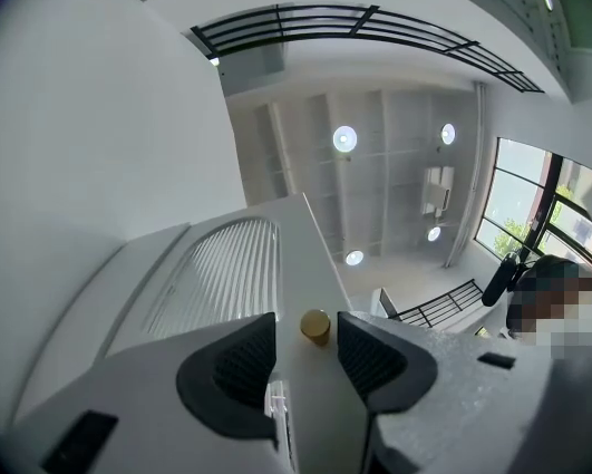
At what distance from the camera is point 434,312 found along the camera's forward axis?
3.34 meters

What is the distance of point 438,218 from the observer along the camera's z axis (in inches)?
176.14

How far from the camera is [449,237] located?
15.066ft

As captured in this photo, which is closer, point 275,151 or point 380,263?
point 275,151

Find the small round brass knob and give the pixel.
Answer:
(314, 326)

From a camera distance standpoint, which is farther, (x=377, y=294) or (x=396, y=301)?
(x=377, y=294)

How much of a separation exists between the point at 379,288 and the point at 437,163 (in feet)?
14.74

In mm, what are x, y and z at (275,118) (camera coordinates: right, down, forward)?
(-489, -2734, 3392)

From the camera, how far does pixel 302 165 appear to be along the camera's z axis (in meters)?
4.06

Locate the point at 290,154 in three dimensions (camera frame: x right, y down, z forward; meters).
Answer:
(-0.150, -2.043, 3.894)

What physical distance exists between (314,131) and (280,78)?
59.33 inches

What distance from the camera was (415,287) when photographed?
4.83m

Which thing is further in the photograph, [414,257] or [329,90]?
[414,257]

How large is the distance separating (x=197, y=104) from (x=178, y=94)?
26.2 cm

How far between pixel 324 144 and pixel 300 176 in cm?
102.4

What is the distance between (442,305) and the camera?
3.33 metres

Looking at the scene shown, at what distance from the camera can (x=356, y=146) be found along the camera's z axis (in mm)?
3754

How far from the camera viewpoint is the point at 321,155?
392.6 cm
